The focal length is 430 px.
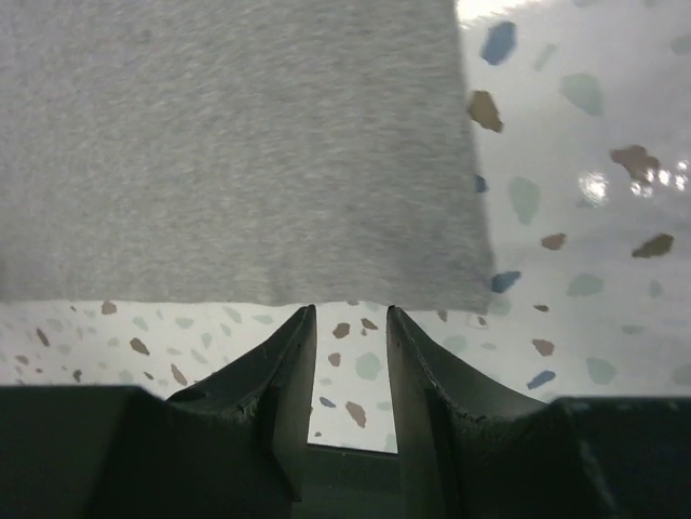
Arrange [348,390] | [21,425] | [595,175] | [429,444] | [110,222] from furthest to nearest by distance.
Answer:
[110,222], [348,390], [595,175], [429,444], [21,425]

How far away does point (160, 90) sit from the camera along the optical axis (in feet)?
0.770

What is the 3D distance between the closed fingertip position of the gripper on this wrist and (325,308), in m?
0.104

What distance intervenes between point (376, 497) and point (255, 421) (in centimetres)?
27.4

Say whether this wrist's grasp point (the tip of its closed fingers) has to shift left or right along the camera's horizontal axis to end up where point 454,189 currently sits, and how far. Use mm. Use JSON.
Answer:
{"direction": "right", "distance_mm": 47}

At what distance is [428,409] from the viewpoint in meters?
0.071

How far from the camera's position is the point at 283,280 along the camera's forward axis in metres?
0.255

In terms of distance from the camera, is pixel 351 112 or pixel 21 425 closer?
pixel 21 425

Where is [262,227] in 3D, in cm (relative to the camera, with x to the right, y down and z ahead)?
(-5.3, -2.2, 24.5)

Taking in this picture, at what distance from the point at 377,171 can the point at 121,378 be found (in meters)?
0.305

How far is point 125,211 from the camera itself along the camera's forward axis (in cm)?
28.3

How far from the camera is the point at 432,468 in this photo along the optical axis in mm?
66

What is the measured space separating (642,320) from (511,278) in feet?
0.192

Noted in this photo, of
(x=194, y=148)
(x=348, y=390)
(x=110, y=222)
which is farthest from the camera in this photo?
(x=110, y=222)

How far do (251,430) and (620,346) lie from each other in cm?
19.3

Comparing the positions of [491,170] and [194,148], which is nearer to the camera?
[491,170]

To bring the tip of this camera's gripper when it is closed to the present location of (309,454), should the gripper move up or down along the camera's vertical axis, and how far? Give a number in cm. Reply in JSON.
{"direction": "down", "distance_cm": 11.8}

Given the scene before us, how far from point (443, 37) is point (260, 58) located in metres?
0.089

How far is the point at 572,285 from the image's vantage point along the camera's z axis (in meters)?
0.192

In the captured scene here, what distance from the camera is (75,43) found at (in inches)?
9.60

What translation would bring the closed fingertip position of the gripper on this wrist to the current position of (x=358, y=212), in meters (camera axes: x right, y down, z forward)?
(0.004, -0.045, 0.069)

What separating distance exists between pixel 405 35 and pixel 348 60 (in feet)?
0.091

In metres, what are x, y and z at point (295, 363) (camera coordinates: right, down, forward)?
(-0.013, 0.022, 0.096)

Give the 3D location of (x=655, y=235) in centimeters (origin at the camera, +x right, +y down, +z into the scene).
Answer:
(12.3, -1.3, 17.2)

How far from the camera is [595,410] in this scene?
33 mm

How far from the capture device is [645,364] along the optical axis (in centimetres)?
19.3

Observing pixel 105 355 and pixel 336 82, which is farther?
pixel 105 355
